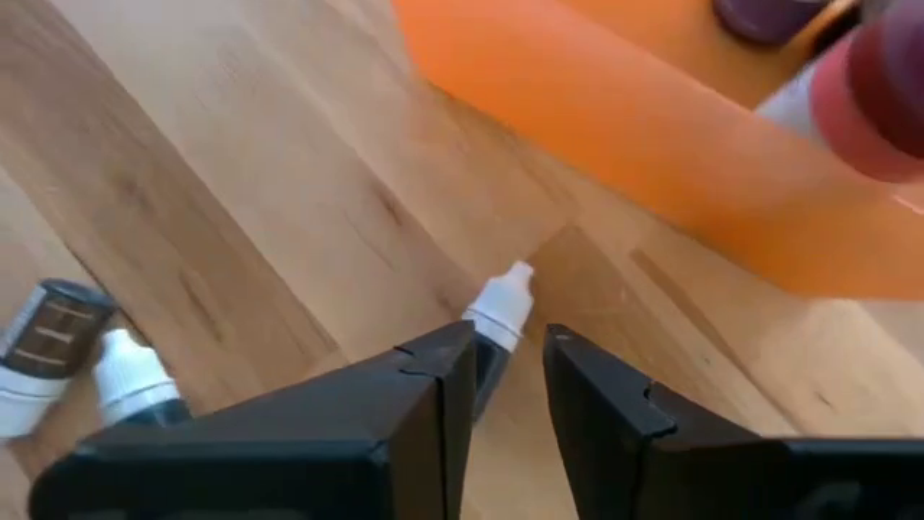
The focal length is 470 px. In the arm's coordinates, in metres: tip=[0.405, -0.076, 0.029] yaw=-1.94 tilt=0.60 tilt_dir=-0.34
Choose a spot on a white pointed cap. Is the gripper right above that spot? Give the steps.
White pointed cap: pixel (506, 295)
Where the gripper would land: (511, 344)
Error right in the picture ≈ -0.001 m
Error up in the picture ≈ 0.014 m
Picture right, in the arm's axes = (cos(yaw), sin(yaw)) = (cos(-1.94), sin(-1.94)) = (-0.361, -0.933)
Picture up, in the arm's axes = (-sin(yaw), cos(yaw)) = (0.933, -0.361)
Move = error right * picture right + error up * picture up = -0.001 * (-0.361, -0.933) + 0.014 * (0.933, -0.361) = (0.013, -0.004) m
New position = tip + move = (0.405, -0.076) + (0.013, -0.004) = (0.418, -0.080) m
Length of the move = sqrt(0.013^2 + (-0.004)^2) = 0.014 m
Lined up (within 0.02 m)? 0.014 < 0.02, so yes
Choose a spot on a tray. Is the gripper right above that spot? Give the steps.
Tray: pixel (650, 132)
Where the gripper would land: (511, 344)
Error right in the picture ≈ 0.034 m
Error up in the picture ≈ 0.050 m
Picture right, in the arm's axes = (cos(yaw), sin(yaw)) = (cos(-1.94), sin(-1.94)) = (-0.361, -0.933)
Picture up, in the arm's axes = (-sin(yaw), cos(yaw)) = (0.933, -0.361)
Move = error right * picture right + error up * picture up = 0.034 * (-0.361, -0.933) + 0.050 * (0.933, -0.361) = (0.034, -0.050) m
New position = tip + move = (0.405, -0.076) + (0.034, -0.050) = (0.439, -0.126) m
Length of the move = sqrt(0.034^2 + (-0.050)^2) = 0.060 m
Lined up (within 0.02 m)? 0.060 >= 0.02, so no
